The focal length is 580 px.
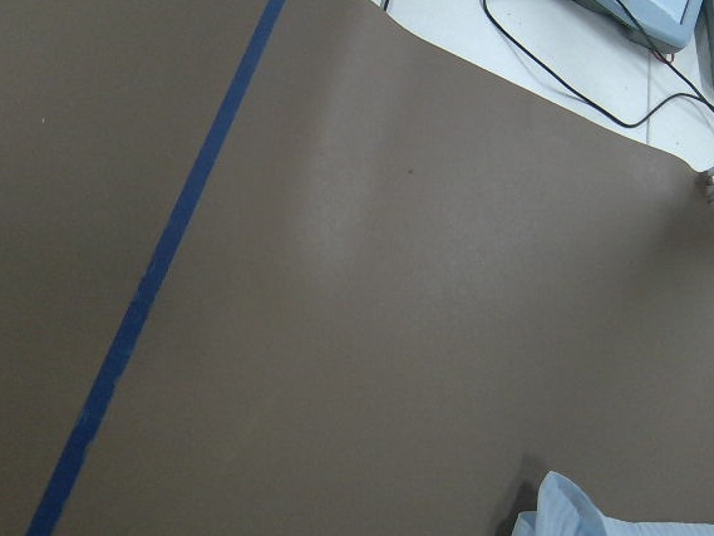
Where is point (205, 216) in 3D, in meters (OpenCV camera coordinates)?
(-0.084, -0.028, 0.326)

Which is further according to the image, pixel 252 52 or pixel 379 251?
pixel 252 52

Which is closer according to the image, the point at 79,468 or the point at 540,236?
the point at 79,468

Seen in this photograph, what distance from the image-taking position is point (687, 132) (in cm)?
67.2

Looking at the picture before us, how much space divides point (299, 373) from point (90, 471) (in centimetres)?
10.6

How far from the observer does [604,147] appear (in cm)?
45.7

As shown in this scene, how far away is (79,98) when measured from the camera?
327mm

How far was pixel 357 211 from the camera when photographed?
0.360m

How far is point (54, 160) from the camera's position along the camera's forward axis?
310 millimetres

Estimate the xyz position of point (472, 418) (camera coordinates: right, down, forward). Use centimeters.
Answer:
(6.7, 8.7, 33.3)

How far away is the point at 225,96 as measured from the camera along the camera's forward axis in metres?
0.359

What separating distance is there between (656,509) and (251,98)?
35.6 centimetres

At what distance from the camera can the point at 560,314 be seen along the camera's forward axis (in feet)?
1.252

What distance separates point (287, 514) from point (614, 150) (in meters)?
0.365

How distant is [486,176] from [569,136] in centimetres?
9.4

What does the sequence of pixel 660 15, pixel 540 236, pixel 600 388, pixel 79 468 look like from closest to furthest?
pixel 79 468, pixel 600 388, pixel 540 236, pixel 660 15

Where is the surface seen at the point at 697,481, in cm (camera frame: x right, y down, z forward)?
(22.0, 13.8, 36.8)

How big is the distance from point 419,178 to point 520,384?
0.146 m

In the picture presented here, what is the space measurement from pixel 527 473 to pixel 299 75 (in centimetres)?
28.3

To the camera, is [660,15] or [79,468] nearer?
[79,468]

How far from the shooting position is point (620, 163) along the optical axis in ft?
1.495

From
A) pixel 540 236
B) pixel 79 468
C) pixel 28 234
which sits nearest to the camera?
pixel 79 468

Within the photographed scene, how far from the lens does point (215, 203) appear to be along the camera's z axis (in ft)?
1.084
